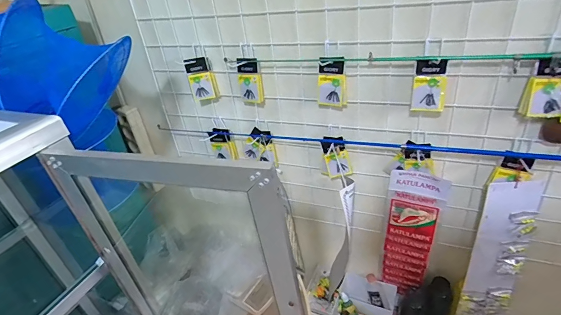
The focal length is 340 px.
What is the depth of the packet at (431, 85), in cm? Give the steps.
Edge pixels: (432, 59), (426, 111)
Actual size ≈ 8.9 cm
Size in pixels = sqrt((432 - 426)^2 + (111 - 59)^2) = 52 px
Distance from the camera = focal length * actual size / size in pixels = 340 * 8.9 / 52 = 58.2 cm
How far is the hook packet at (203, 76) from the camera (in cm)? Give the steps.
Edge pixels: (195, 57), (207, 100)
Actual size ≈ 9.9 cm
Size in pixels = sqrt((207 - 195)^2 + (100 - 57)^2) = 45 px
Distance from the camera = focal length * actual size / size in pixels = 340 * 9.9 / 45 = 74.8 cm
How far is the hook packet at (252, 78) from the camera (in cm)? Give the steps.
Edge pixels: (246, 58), (253, 103)
Actual size ≈ 9.8 cm
Size in pixels = sqrt((253 - 246)^2 + (103 - 58)^2) = 46 px
Distance from the camera = focal length * actual size / size in pixels = 340 * 9.8 / 46 = 72.4 cm
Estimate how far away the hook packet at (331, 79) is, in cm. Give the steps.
Edge pixels: (331, 57), (331, 106)
Actual size ≈ 9.6 cm
Size in pixels = 106 - 57 = 49 px
Distance from the camera = focal length * actual size / size in pixels = 340 * 9.6 / 49 = 66.6 cm
